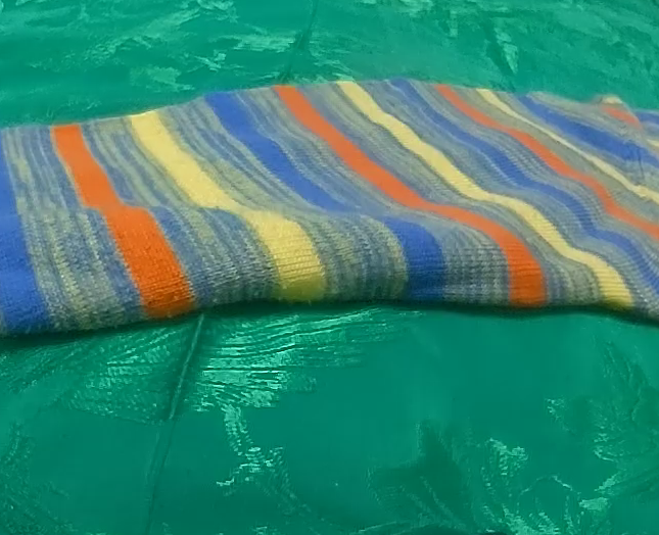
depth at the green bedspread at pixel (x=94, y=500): 9.5 centimeters.
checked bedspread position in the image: Checked bedspread not found.
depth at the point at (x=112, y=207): 14.3 centimeters.
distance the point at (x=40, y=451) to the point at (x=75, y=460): 0.7 centimeters.
